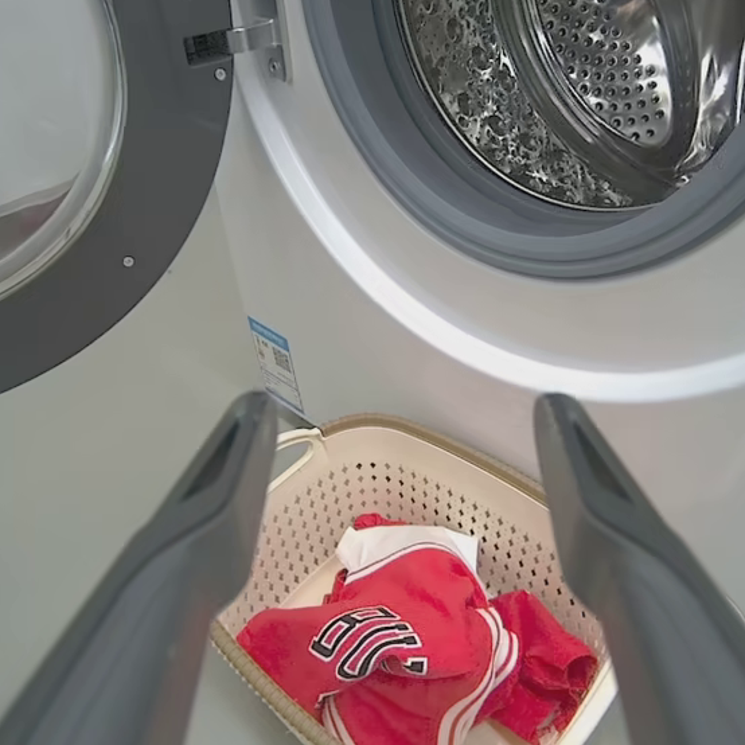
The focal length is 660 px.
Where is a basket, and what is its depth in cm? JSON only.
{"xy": [378, 464], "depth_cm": 54.4}
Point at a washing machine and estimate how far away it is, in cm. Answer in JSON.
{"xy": [732, 152], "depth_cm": 28.7}
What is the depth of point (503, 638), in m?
0.40
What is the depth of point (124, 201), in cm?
42.6
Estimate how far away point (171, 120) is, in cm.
42.5
